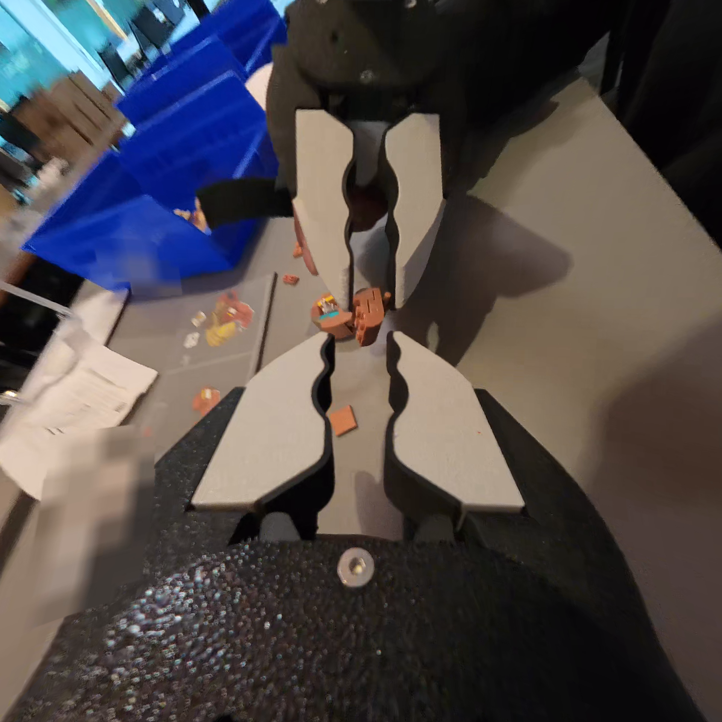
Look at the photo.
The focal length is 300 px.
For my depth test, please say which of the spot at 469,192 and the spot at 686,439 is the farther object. Probably the spot at 469,192.
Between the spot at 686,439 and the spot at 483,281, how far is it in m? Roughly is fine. Around 0.13 m.
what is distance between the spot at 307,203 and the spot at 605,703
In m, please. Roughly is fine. Roughly 0.16 m.
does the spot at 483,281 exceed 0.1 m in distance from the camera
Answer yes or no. Yes
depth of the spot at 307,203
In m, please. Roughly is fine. The spot at 307,203 sits about 0.14 m away.
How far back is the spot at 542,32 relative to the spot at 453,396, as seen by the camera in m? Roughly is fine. Depth difference is 0.14 m.
